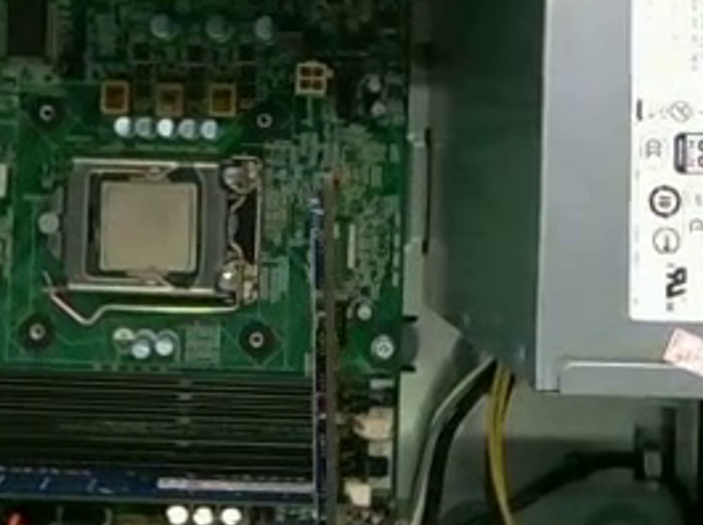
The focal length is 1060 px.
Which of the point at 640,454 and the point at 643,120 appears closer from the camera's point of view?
the point at 643,120

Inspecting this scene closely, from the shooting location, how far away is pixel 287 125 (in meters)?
0.359

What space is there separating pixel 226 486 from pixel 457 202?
0.396ft

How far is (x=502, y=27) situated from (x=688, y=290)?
0.256 feet

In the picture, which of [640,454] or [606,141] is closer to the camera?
[606,141]

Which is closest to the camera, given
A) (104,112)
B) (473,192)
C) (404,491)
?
(473,192)

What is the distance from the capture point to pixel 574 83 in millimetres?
225

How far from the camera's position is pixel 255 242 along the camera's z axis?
1.175 ft

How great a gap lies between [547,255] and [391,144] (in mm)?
145

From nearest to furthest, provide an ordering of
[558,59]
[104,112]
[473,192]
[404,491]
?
[558,59], [473,192], [104,112], [404,491]

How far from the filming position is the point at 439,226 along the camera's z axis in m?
0.355

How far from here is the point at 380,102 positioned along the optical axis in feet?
1.183

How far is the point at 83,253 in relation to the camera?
0.351 m

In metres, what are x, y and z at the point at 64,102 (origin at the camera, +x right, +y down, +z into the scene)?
(-0.098, -0.055, 0.351)

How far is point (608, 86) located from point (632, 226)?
0.030m

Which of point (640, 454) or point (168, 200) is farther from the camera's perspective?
point (640, 454)

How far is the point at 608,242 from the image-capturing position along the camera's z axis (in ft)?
0.747

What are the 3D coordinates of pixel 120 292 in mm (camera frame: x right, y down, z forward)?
(-78, 10, 356)

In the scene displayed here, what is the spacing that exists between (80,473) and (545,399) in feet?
0.529

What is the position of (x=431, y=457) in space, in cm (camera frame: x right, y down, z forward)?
(2.6, 6.5, 37.3)

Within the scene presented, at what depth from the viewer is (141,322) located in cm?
35.9

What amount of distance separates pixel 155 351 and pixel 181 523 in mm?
57

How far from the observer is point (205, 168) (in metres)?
0.353
